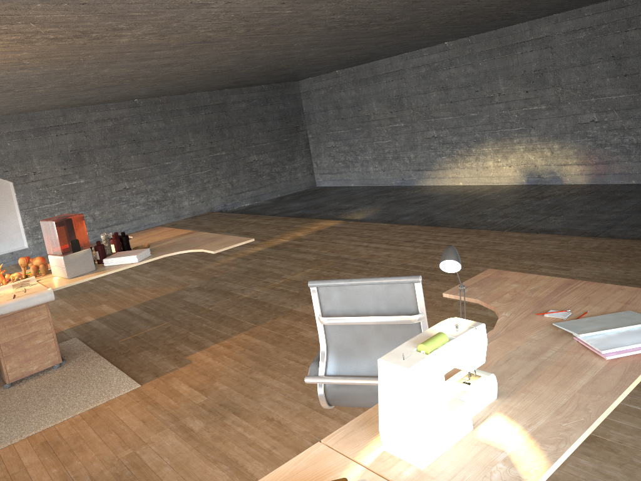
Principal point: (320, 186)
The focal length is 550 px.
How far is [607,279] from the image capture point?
433 centimetres

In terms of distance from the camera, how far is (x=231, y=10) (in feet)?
13.7

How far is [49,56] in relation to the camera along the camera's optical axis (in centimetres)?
478

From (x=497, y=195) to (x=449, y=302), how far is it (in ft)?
15.5

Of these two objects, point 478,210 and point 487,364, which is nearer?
point 487,364

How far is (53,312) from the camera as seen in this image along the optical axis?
608 cm

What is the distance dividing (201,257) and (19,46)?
13.1 feet

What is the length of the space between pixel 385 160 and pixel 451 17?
5186 millimetres

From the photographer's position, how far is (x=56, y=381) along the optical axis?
4.14m

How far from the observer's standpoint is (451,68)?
32.5 feet

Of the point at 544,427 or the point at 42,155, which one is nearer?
the point at 544,427

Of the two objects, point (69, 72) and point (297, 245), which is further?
point (297, 245)

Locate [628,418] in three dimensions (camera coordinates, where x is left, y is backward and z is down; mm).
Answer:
(-1448, -2595, 1086)

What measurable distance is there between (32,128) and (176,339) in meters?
6.76

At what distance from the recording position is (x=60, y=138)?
995 centimetres

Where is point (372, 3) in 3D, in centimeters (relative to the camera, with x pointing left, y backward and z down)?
(-46, -487, -161)

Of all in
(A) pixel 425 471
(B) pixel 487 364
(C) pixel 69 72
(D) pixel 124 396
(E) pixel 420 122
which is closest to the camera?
(A) pixel 425 471

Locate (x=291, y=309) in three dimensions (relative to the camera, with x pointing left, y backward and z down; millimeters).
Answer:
(256, -4859, 1080)

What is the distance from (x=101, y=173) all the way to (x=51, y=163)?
0.89 metres

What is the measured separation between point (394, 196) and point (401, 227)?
2.92m

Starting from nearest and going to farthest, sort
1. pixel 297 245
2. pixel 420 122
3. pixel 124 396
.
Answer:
pixel 124 396
pixel 297 245
pixel 420 122

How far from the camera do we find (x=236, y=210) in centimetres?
1186

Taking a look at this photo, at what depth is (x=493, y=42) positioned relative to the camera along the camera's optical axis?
9.14 metres
